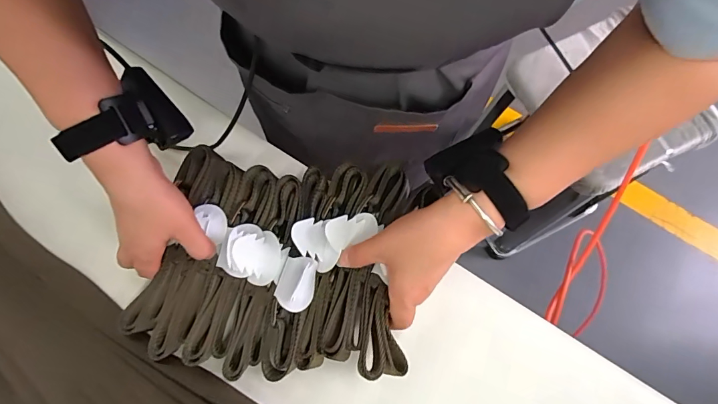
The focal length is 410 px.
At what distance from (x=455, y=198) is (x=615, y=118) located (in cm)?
12.1

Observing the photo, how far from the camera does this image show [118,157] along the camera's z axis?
0.316 metres

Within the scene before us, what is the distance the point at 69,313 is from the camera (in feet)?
1.359

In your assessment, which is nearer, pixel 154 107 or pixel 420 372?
pixel 154 107

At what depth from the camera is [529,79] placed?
0.767 m

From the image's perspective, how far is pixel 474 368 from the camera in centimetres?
41.4

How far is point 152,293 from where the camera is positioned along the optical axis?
39.4 cm

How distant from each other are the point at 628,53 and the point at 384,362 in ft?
0.987

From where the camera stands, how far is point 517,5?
22.3 cm

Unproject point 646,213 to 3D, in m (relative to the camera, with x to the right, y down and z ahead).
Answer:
(0.948, 0.036, 1.351)

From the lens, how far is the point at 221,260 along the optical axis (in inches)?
15.65

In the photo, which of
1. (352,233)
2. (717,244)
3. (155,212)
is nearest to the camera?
(155,212)

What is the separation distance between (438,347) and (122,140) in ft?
1.131

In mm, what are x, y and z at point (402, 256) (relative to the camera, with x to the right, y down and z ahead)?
(35, 44, 328)

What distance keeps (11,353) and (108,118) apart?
268 millimetres

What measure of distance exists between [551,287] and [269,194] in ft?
1.983

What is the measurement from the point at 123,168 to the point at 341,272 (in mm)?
202

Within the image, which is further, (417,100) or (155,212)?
(417,100)

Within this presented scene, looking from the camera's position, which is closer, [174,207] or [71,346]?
[174,207]

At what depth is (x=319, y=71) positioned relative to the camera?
0.396 meters

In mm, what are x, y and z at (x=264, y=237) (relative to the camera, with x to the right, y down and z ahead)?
(-91, 35, 396)

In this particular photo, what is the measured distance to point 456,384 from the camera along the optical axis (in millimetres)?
413

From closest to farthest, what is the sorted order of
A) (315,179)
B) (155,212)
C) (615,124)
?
(615,124) < (155,212) < (315,179)
